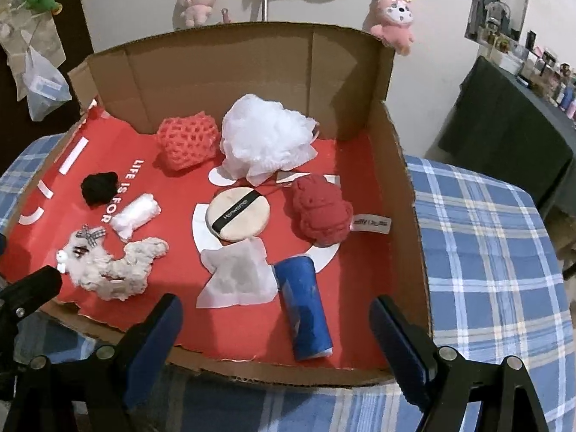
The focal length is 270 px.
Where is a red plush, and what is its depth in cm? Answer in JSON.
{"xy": [325, 214], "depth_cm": 20.5}
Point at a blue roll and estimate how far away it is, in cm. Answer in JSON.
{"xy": [297, 278], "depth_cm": 18.6}
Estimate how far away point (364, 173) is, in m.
0.249
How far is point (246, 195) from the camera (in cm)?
23.6
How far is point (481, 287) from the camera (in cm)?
19.0
